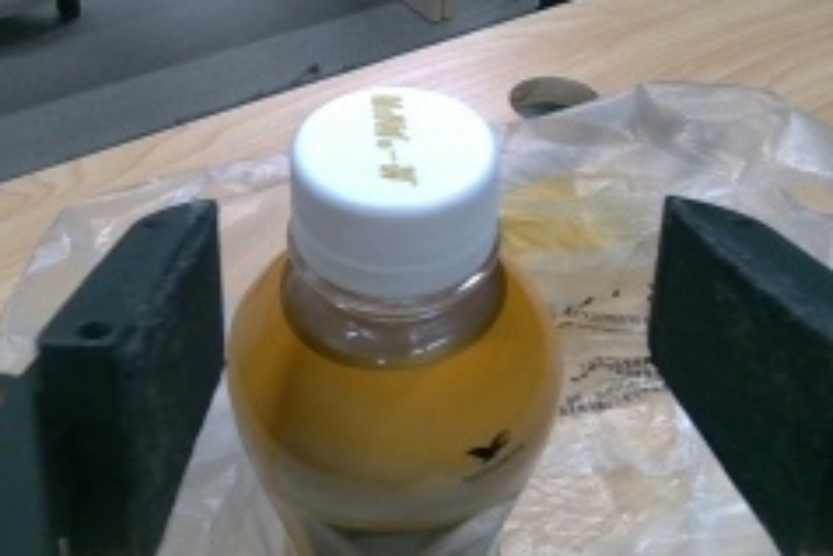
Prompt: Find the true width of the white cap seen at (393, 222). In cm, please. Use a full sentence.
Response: A gripper closing on the white cap seen at (393, 222) needs an opening of about 2.7 centimetres.

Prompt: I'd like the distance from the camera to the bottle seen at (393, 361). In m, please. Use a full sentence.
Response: The estimated depth of the bottle seen at (393, 361) from the camera is 0.112 metres.

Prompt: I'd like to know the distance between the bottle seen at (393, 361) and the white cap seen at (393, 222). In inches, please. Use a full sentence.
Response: The white cap seen at (393, 222) lies at a distance from the bottle seen at (393, 361) of about 1.0 inches.

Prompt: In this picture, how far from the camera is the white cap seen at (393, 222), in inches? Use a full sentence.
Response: The white cap seen at (393, 222) appears at a camera distance of 3.9 inches.

